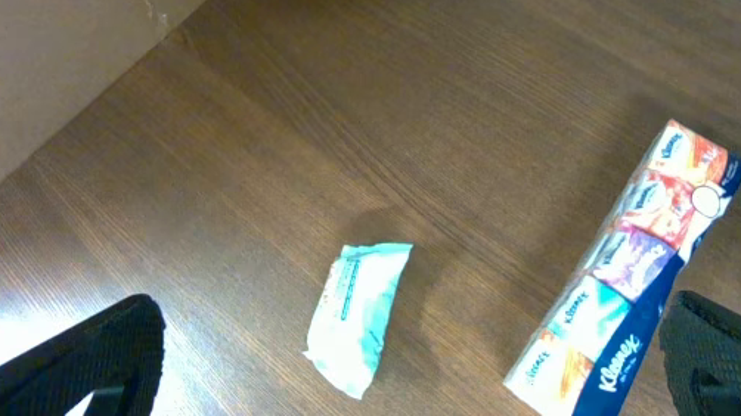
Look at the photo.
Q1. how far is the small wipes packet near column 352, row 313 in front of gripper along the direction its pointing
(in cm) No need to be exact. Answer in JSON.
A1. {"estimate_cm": 22}

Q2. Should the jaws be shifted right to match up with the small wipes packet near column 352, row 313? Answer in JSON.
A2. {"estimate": false}

